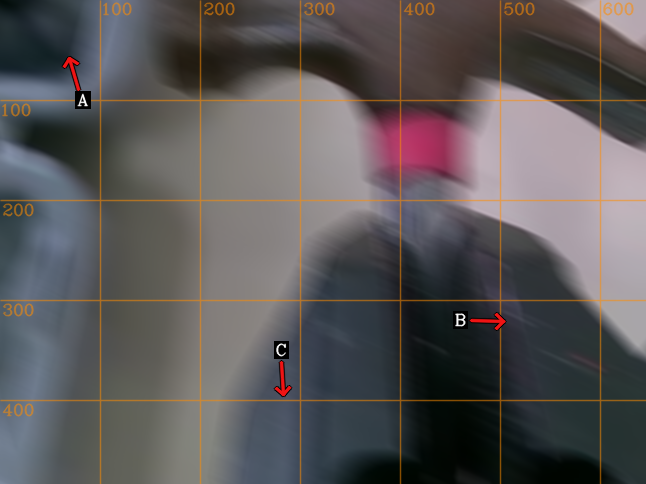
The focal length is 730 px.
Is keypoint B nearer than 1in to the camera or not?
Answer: no
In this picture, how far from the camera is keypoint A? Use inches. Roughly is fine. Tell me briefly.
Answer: I'd estimate 6in.
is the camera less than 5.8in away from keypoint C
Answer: yes
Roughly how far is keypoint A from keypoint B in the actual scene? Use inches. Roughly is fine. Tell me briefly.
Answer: The distance is about 5in.
